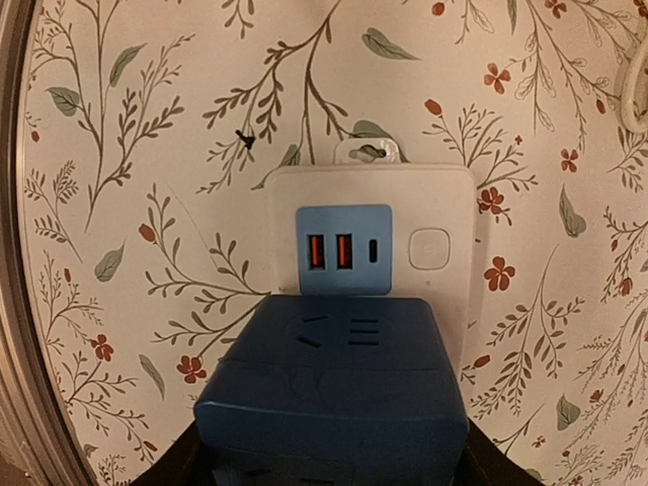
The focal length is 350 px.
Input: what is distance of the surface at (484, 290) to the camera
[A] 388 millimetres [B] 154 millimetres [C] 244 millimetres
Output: B
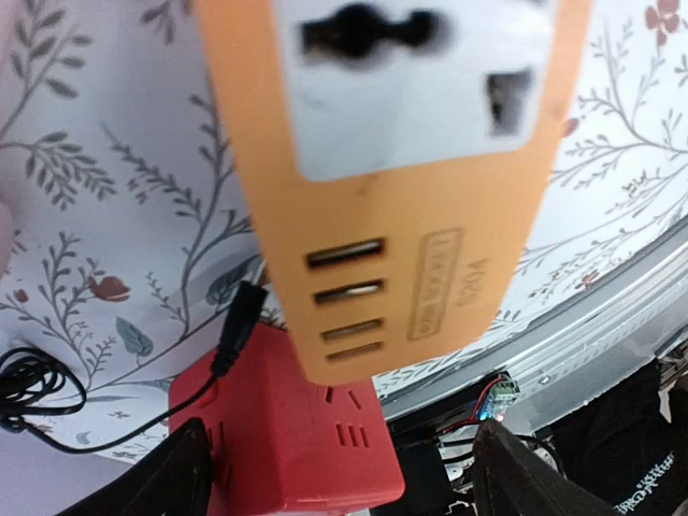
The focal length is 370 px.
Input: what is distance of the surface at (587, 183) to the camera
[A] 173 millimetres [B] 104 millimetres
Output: B
